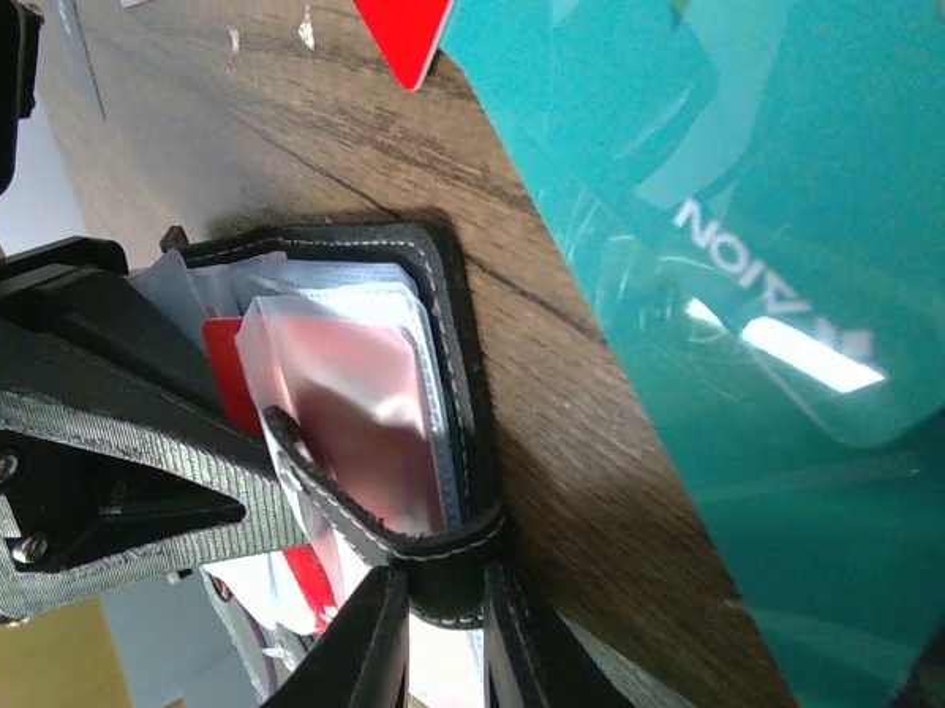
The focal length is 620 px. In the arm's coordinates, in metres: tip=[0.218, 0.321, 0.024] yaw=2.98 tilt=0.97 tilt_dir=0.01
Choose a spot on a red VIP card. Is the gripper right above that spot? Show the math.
Red VIP card: pixel (405, 27)
Where the gripper would land: (446, 601)
Error right in the picture ≈ -0.018 m
Error up in the picture ≈ 0.076 m
Picture right, in the arm's axes = (cos(yaw), sin(yaw)) = (cos(2.98), sin(2.98)) = (-0.987, 0.161)
Picture up, in the arm's axes = (-sin(yaw), cos(yaw)) = (-0.161, -0.987)
Move = error right × picture right + error up × picture up = -0.018 × (-0.987, 0.161) + 0.076 × (-0.161, -0.987) = (0.006, -0.078) m
Goal = tip + move = (0.218, 0.321) + (0.006, -0.078) = (0.224, 0.243) m
Distance to move = √(0.006² + (-0.078)²) = 0.078 m
Lined up (within 0.02 m)? 0.078 ≥ 0.02, so no
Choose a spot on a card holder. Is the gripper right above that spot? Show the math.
Card holder: pixel (444, 564)
Where the gripper would land: (446, 601)
Error right in the picture ≈ 0.001 m
Error up in the picture ≈ 0.010 m
Picture right, in the arm's axes = (cos(yaw), sin(yaw)) = (cos(2.98), sin(2.98)) = (-0.987, 0.161)
Picture up, in the arm's axes = (-sin(yaw), cos(yaw)) = (-0.161, -0.987)
Move = error right × picture right + error up × picture up = 0.001 × (-0.987, 0.161) + 0.010 × (-0.161, -0.987) = (-0.003, -0.010) m
Goal = tip + move = (0.218, 0.321) + (-0.003, -0.010) = (0.215, 0.311) m
Distance to move = √((-0.003)² + (-0.010)²) = 0.010 m
Lined up (within 0.02 m)? 0.010 < 0.02, so yes
